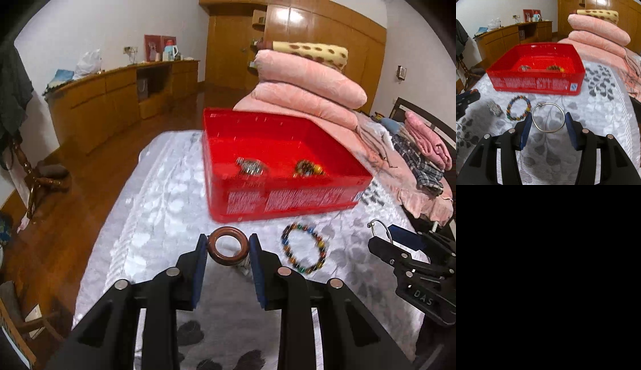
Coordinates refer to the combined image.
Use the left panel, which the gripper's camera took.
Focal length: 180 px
**distance from camera to the spot at pixel [149, 63]? In metres, please.**
Around 1.267 metres.

**Report the point-to-point distance between the grey leaf-patterned bedspread seen at [159, 216] and the long wooden cabinet seen at [107, 99]. In metres, please.**
Roughly 1.458 metres in a straight line.

**Which one is more in the foreground, the open red box seen at [285, 197] or the long wooden cabinet seen at [107, 99]?**
The open red box is closer.

